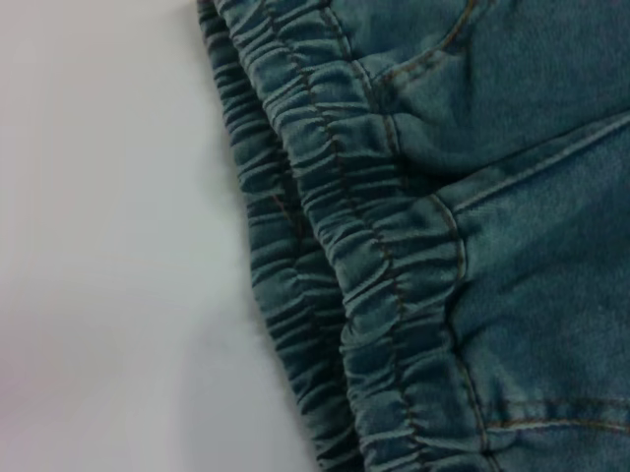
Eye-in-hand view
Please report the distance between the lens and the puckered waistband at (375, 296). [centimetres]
19.6 cm
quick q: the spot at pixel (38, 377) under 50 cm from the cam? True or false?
True
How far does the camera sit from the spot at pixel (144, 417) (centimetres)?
20.9 cm
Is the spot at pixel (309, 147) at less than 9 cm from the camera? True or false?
False
